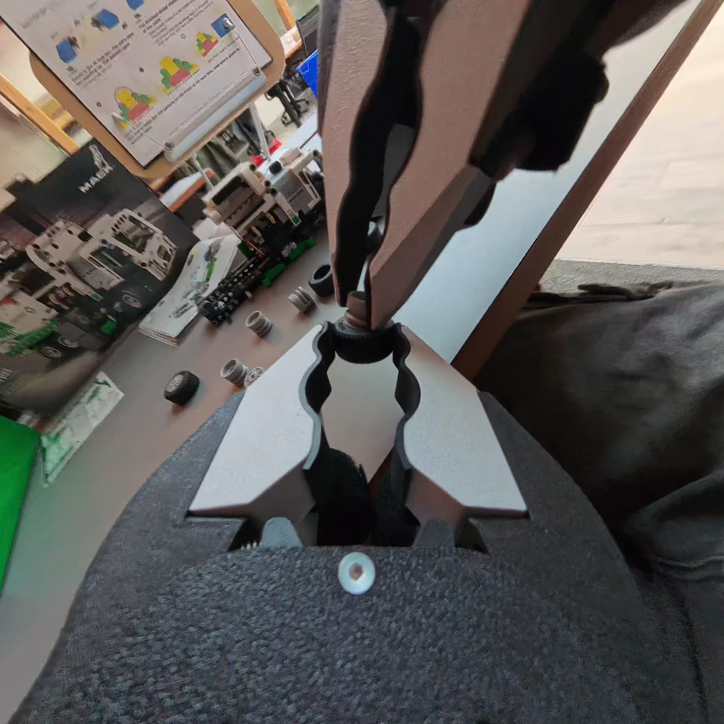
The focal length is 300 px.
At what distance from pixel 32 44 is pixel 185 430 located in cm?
66.1

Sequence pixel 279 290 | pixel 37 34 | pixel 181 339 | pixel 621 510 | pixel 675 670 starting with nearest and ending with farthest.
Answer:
pixel 675 670
pixel 621 510
pixel 279 290
pixel 181 339
pixel 37 34

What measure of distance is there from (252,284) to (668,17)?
0.419m

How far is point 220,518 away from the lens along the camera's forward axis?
0.062 metres

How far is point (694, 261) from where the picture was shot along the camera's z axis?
2.719ft

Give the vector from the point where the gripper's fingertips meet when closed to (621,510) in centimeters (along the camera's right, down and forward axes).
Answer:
(19.4, 12.6, 7.5)

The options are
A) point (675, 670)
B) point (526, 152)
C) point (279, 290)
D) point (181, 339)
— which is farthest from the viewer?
point (181, 339)

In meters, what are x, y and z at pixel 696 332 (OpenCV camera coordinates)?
(0.228, -0.020, 0.207)

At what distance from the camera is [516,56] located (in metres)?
0.071

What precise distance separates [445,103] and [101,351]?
22.76 inches

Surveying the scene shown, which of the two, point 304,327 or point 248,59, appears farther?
point 248,59

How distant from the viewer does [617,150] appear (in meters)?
0.212

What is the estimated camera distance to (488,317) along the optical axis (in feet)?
0.550

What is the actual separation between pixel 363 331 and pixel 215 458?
0.074 metres

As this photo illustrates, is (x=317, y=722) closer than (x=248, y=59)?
Yes

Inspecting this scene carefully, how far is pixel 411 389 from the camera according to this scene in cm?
9.9

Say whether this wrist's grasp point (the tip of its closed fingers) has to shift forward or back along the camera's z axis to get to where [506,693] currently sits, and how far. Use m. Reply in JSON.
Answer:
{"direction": "back", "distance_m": 0.114}

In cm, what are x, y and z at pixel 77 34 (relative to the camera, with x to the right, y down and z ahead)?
(-43.1, -49.5, 45.9)

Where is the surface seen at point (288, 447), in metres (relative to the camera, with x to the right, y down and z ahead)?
(-0.019, 0.021, 0.077)

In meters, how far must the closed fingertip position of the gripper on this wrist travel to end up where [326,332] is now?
0.032

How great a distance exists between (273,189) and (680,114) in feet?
5.699

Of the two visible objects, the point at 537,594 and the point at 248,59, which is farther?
the point at 248,59

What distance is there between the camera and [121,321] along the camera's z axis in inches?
18.81

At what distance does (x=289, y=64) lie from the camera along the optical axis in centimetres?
426.9

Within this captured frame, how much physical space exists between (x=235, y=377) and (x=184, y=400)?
7.3 cm

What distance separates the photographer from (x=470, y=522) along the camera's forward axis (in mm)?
62

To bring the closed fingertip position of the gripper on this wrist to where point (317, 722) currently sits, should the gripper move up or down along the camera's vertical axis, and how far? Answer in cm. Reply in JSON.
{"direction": "down", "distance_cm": 5.8}
